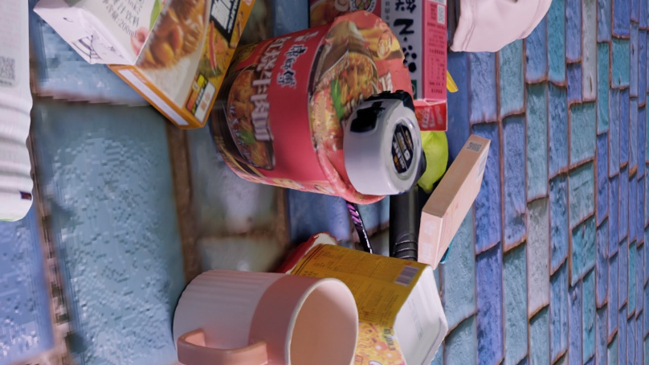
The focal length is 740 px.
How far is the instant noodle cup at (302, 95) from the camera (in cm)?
55.7
